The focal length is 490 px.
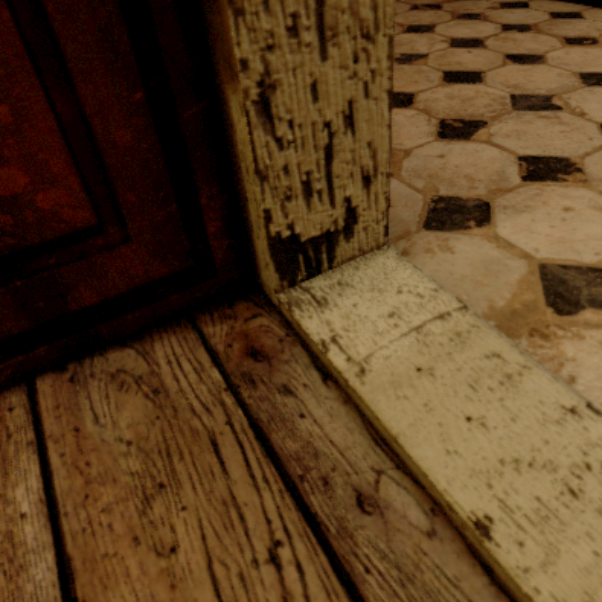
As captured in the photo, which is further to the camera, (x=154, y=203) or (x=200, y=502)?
(x=154, y=203)

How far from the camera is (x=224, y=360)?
28.6 inches

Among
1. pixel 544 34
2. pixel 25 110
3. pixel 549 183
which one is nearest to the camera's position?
pixel 25 110

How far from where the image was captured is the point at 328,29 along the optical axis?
0.57m

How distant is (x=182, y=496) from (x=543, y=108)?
129 centimetres

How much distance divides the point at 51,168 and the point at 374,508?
54cm

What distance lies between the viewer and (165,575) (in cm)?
52

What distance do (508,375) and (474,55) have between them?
57.0 inches

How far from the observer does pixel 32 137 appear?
1.82 feet

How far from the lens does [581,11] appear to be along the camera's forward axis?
196 centimetres

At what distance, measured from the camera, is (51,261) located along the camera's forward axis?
651 mm

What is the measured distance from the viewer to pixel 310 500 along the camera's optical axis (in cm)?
56

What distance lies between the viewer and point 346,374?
65cm

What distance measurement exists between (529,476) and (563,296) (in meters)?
0.35

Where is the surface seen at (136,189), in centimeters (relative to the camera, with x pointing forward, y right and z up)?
(65, -22, 15)

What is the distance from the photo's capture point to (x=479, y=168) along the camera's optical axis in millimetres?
1071

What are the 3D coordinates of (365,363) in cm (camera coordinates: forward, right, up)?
(66, 9, -8)

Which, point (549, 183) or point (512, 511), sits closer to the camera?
point (512, 511)

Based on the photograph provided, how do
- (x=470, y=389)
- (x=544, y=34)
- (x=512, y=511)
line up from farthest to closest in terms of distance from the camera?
(x=544, y=34), (x=470, y=389), (x=512, y=511)

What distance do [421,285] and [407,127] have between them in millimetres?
671

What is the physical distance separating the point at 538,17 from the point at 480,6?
0.31m

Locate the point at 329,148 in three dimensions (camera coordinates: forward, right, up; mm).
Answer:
(668, 41, 214)

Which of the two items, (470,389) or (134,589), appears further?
(470,389)
